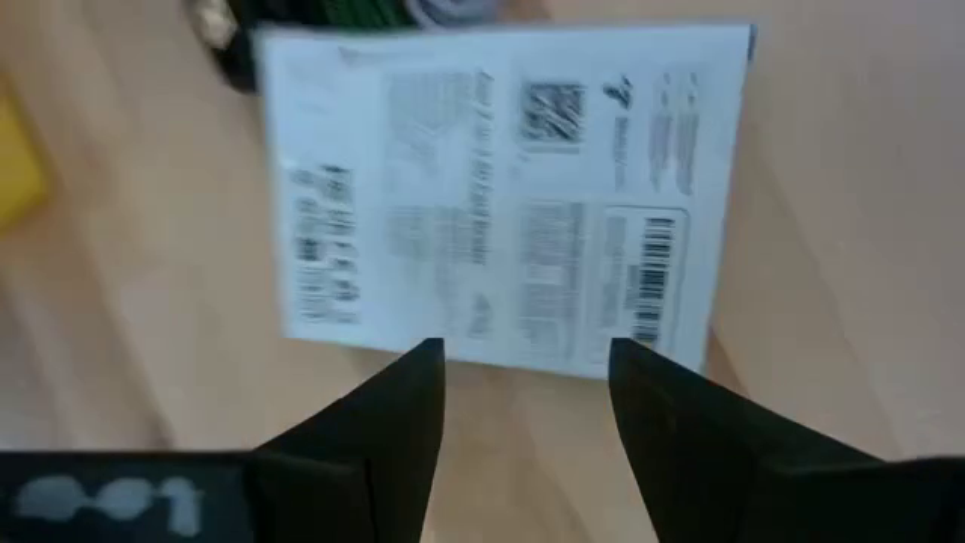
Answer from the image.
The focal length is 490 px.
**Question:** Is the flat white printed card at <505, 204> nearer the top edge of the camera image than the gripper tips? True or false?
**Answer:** True

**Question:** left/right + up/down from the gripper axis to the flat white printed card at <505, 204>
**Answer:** Left by 0.5 centimeters, up by 3.1 centimeters

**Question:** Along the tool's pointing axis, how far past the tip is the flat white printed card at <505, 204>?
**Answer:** 2.0 centimeters

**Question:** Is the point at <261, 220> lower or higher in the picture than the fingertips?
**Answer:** Higher

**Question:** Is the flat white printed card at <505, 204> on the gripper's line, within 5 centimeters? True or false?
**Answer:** True

